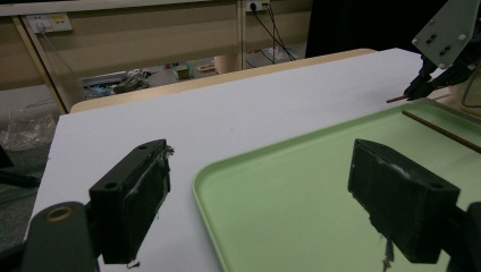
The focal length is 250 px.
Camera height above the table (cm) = 19.9
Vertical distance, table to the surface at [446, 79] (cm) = 5.9
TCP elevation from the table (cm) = 12.7
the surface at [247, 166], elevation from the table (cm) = 0.0
